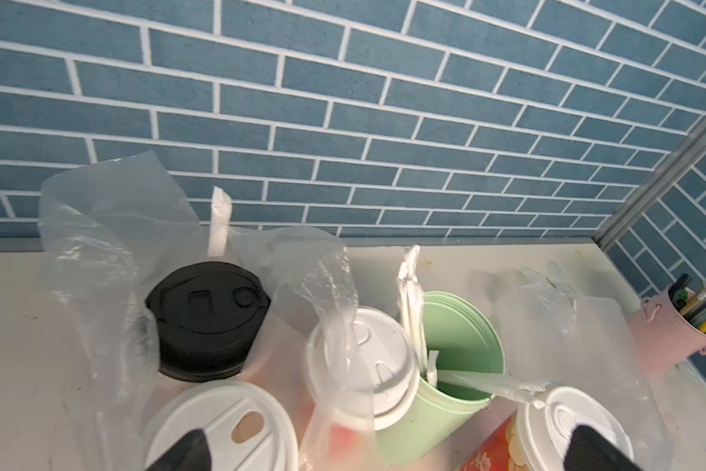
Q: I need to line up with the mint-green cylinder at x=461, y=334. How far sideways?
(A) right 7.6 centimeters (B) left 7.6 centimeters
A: A
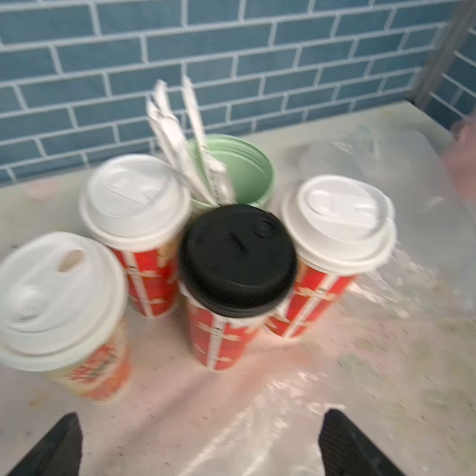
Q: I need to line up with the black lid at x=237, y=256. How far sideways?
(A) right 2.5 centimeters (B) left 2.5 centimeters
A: A
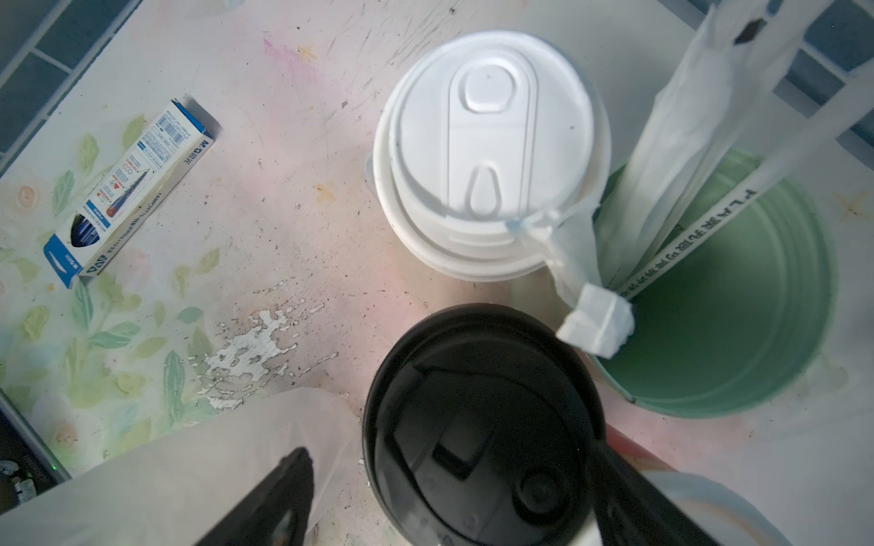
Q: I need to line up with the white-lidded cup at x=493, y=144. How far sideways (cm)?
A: Right 1.7 centimeters.
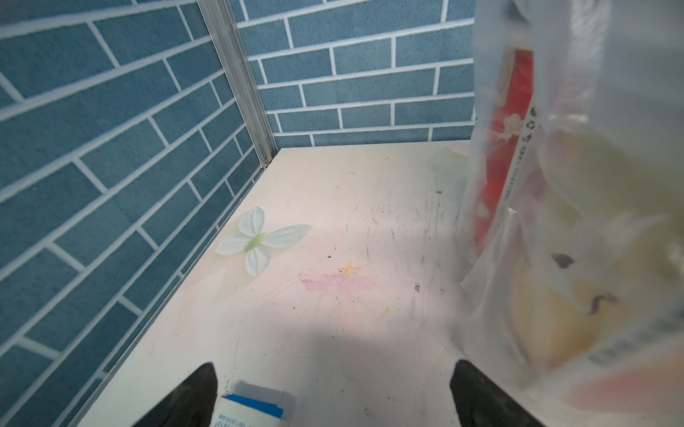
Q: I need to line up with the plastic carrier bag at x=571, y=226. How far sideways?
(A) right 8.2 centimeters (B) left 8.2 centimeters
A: A
